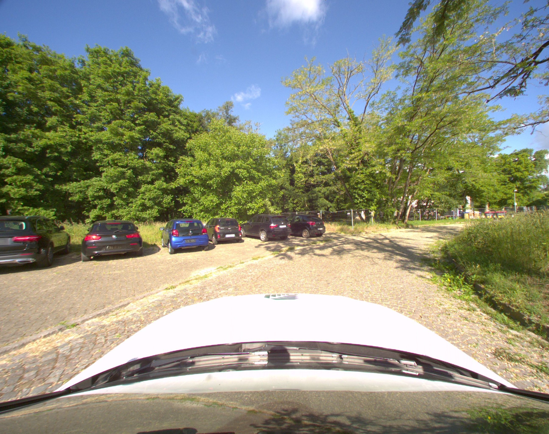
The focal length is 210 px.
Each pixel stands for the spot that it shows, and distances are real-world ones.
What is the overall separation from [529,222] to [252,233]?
469 inches

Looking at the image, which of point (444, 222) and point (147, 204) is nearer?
point (147, 204)

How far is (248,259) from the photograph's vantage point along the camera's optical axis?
7.61m

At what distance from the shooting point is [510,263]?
4477mm

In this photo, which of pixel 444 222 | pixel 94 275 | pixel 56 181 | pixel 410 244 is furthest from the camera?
pixel 444 222

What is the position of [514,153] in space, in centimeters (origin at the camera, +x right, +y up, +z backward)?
(8316, 2165, -7232)

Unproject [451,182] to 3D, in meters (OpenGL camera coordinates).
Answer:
(24.25, 4.60, -28.85)

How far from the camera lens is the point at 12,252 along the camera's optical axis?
561 cm

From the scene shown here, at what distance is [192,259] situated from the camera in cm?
760

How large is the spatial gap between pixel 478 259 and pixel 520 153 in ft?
343

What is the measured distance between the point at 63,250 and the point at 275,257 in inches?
337

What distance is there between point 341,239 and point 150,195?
54.5 feet

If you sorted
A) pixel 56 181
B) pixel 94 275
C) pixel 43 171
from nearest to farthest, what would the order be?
pixel 94 275 → pixel 43 171 → pixel 56 181

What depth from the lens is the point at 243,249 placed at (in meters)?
9.73

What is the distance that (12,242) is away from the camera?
5.69 meters

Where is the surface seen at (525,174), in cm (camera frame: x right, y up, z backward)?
(6819, 1124, -5673)

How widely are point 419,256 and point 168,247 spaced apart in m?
10.0

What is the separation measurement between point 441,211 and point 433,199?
196 centimetres

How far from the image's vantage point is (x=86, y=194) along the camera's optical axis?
16545 millimetres

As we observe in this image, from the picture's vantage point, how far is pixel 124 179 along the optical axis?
17.6 meters

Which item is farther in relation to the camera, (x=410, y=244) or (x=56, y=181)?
(x=56, y=181)

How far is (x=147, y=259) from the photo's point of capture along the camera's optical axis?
7.65m

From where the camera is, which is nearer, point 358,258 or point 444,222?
point 358,258
